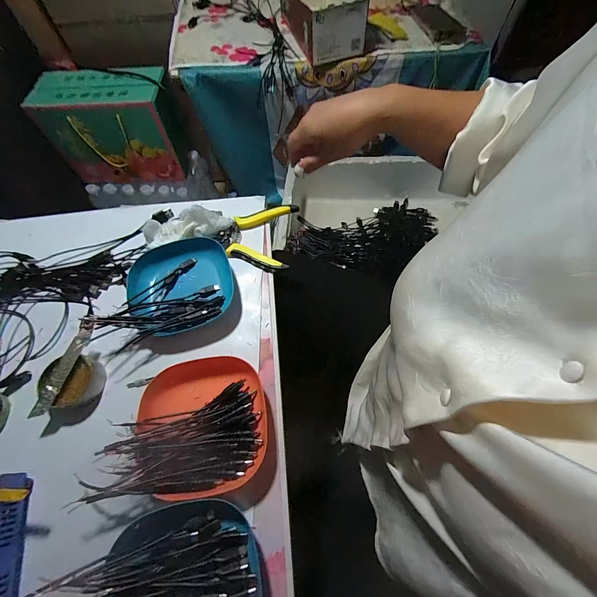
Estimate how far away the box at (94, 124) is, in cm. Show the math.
Edge pixels: (22, 108), (176, 109)
Actual size ≈ 44.2 cm
Size in pixels = √((176 - 22)² + (109 - 108)²) = 154 px
Focal length ≈ 300 px
Depth = focal length · actual size / size in pixels = 300 · 44.2 / 154 = 86.1 cm
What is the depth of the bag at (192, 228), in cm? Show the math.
Edge pixels: (142, 234), (231, 218)
Actual size ≈ 13.7 cm
Size in pixels = √((231 - 142)² + (234 - 218)²) = 90 px
Depth = focal length · actual size / size in pixels = 300 · 13.7 / 90 = 45.7 cm
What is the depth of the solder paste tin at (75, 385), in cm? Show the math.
Edge pixels: (37, 382), (106, 381)
Actual size ≈ 8.3 cm
Size in pixels = √((106 - 37)² + (382 - 381)²) = 69 px
Depth = focal length · actual size / size in pixels = 300 · 8.3 / 69 = 36.1 cm
